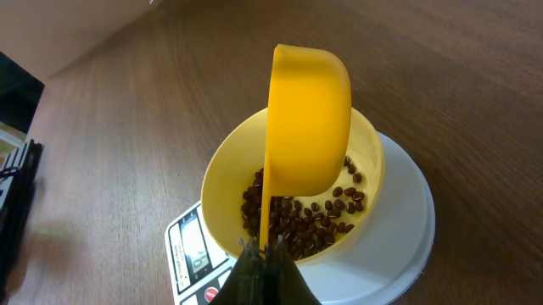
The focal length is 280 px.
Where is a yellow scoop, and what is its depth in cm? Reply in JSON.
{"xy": [308, 126], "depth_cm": 11.0}
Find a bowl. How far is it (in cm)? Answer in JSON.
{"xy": [238, 158], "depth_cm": 21.6}
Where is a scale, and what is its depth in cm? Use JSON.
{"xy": [376, 270], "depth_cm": 16.3}
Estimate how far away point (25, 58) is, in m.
0.749
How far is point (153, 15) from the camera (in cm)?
73.6
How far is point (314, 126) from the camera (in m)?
0.110
